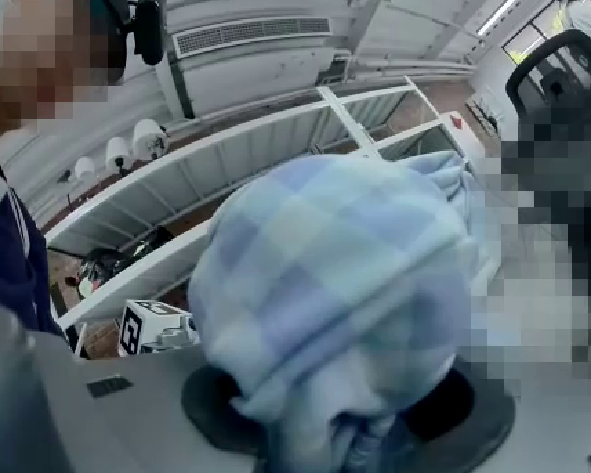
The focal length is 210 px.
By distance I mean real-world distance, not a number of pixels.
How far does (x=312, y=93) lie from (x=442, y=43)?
8.284ft

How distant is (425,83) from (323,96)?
9.383ft

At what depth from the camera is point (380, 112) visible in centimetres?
163.1

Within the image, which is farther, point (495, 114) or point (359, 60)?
point (495, 114)

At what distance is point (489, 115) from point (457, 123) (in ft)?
6.108

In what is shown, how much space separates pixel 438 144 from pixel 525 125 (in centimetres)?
156.7

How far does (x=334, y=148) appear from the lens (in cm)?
183.4

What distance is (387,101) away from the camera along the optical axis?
1.475 meters

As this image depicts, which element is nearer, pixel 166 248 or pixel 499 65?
pixel 166 248

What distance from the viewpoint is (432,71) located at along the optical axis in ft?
7.213

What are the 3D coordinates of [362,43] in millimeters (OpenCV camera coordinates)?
(587, -2030, 1603)

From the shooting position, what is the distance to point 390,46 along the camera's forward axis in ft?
6.365

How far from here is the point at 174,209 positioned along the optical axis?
1.390 meters

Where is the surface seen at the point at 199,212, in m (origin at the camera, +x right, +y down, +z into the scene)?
(-0.725, -0.172, 1.564)

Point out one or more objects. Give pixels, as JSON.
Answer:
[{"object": "cloth", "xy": [321, 284]}]

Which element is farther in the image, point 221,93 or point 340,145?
point 340,145

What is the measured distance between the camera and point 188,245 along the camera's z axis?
902mm

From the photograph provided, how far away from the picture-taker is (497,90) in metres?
2.361
